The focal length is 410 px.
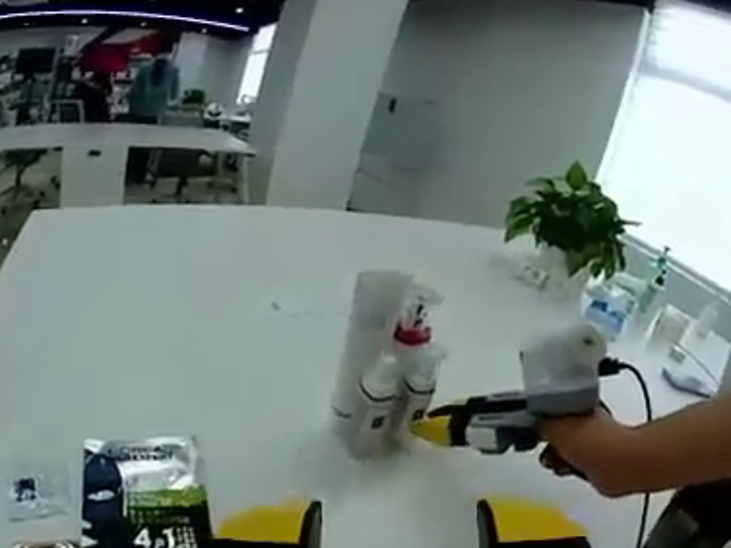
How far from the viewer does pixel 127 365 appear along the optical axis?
1.379 feet

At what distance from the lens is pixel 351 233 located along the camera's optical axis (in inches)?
44.52

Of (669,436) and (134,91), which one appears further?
(134,91)

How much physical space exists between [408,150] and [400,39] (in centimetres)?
128.9

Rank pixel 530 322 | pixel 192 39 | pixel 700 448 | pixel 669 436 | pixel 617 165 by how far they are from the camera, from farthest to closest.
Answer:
pixel 192 39, pixel 617 165, pixel 530 322, pixel 669 436, pixel 700 448

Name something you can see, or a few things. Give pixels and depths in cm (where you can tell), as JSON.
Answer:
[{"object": "potted plant", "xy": [574, 219], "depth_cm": 98.6}, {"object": "red collar", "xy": [413, 334], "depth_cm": 39.5}, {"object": "tall pale container", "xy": [373, 334], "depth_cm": 36.6}, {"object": "window", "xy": [724, 192]}]

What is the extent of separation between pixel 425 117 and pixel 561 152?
126.8 cm

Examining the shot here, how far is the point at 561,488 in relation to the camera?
0.39m

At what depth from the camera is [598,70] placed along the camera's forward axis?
7.097ft

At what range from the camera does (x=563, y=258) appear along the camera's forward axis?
1.05 meters

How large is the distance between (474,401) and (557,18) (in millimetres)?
3095

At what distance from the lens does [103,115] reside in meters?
3.22

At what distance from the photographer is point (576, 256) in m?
1.00

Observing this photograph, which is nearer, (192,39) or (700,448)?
(700,448)

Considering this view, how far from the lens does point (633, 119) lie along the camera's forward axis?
6.693 ft

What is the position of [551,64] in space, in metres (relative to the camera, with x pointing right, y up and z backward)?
(1.281, 1.531, -2.431)

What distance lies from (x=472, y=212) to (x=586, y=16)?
5.869ft

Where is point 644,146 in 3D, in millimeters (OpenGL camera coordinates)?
(1674, 834, -1993)
